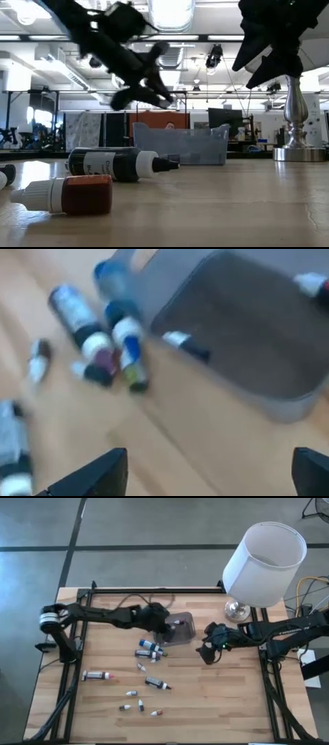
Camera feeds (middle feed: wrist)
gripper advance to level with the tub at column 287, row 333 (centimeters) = 19.2
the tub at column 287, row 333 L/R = right
